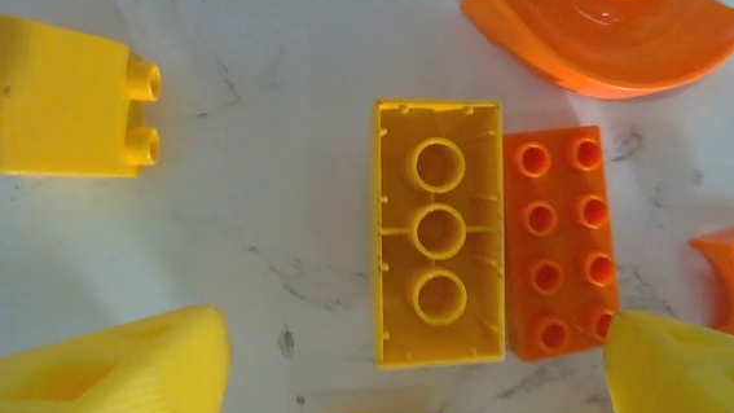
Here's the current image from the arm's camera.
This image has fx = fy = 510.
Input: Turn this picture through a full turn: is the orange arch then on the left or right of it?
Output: right
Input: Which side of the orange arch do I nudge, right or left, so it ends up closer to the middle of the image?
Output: right
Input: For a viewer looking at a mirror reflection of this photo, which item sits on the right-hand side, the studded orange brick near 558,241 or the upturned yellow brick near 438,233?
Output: the upturned yellow brick
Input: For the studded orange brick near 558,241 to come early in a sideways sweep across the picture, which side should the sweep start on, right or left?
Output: right
